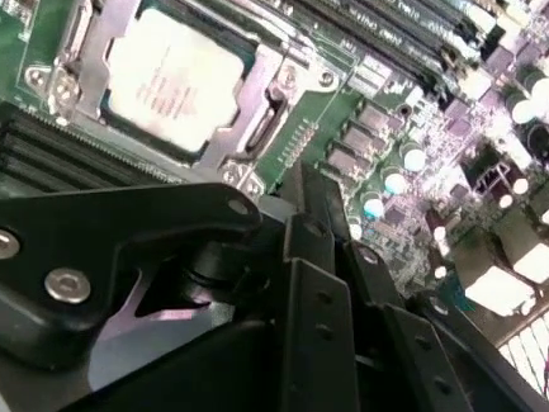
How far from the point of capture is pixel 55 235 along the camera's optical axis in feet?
0.260

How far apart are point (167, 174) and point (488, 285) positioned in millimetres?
141

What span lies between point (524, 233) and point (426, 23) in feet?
0.304

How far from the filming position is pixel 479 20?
0.172 m

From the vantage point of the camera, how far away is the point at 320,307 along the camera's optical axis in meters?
0.088

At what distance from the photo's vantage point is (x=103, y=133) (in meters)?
0.206

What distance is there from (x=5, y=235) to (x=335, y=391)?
5.4cm

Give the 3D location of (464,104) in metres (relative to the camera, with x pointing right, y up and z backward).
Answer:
(0.065, 0.035, -0.174)

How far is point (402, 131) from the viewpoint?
0.200 metres

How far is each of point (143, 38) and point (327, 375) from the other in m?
0.145

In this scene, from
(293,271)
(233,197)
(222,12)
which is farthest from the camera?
(222,12)

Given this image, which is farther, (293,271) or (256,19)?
(256,19)

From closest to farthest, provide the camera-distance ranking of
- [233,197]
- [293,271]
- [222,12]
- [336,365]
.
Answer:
1. [336,365]
2. [293,271]
3. [233,197]
4. [222,12]

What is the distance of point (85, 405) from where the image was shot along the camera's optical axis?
0.061 m

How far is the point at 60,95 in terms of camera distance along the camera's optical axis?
0.636 ft

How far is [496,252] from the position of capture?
0.209 m

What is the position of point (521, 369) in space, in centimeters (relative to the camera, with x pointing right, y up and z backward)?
(9.8, -6.5, -19.6)

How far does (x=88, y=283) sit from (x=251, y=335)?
0.028m

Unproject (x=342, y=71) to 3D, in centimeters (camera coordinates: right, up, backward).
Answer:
(2.5, 5.0, -18.8)

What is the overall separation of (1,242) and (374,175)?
0.163m

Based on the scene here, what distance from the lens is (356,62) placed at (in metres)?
0.186

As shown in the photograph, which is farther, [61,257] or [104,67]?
[104,67]

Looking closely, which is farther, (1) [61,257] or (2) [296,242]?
(2) [296,242]
